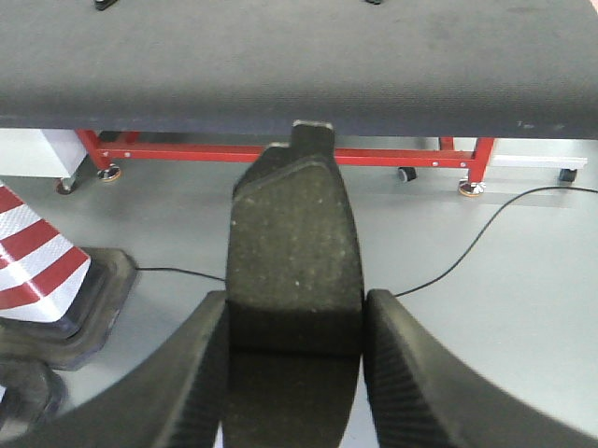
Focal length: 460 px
What distance separates pixel (399,17) from the camera?
[1] 712 millimeters [2] 405 millimeters
Answer: [1] 712 millimeters
Camera-to-pixel (347,399) range?
[1] 676 millimeters [2] 210 millimeters [3] 117 millimeters [4] 377 millimeters
Answer: [3] 117 millimeters
Depth check: is pixel (305,102) in front of pixel (574,173) from the camera's point of view?
[1] Yes [2] No
Answer: [1] Yes
What's farther from the viewpoint: pixel (63,189) or pixel (163,301)?
[1] pixel (163,301) [2] pixel (63,189)
Answer: [2] pixel (63,189)
